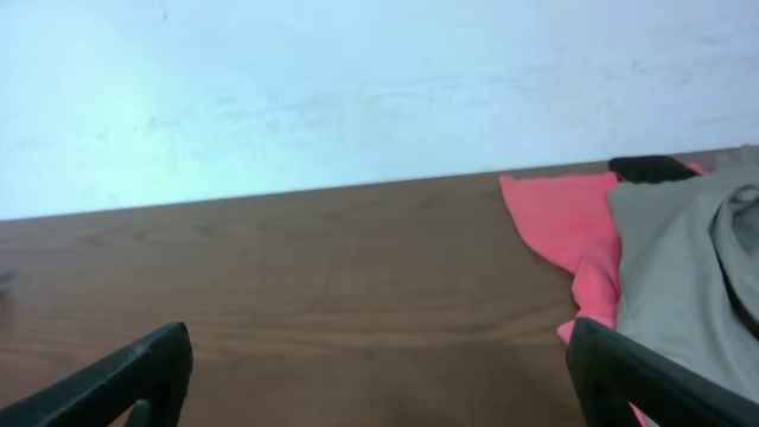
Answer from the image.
- Along the direction of approach, how far does the grey garment @ (686, 221) lie ahead of the tips? Round it. Say it as you would aloud.
- twenty-one centimetres
- For alignment with the grey garment @ (686, 221), would you move the gripper left or right?
- right
